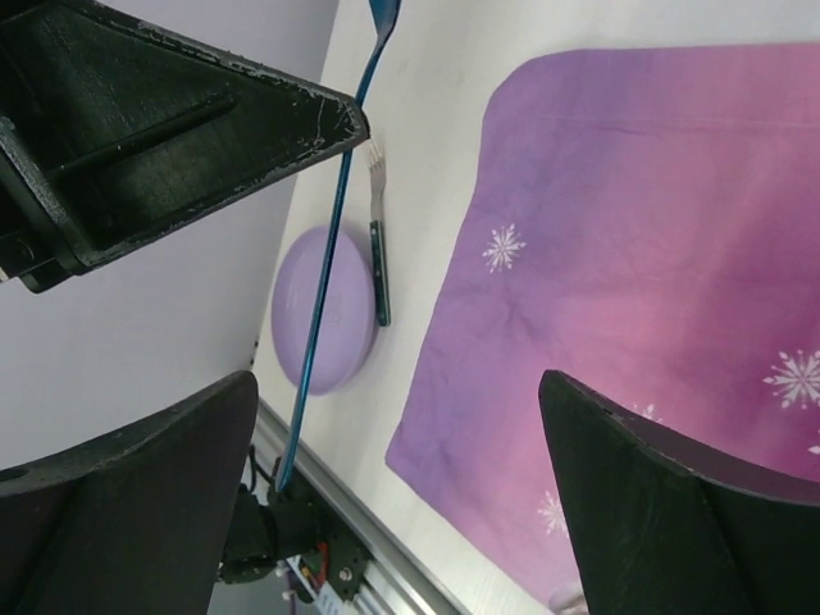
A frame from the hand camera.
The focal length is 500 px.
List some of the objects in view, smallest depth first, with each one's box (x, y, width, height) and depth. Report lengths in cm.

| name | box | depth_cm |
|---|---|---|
| purple snowflake cloth | [387, 45, 433, 558] | 34.6 |
| fork with black handle | [369, 140, 23, 187] | 56.2 |
| purple plate | [270, 227, 105, 168] | 57.4 |

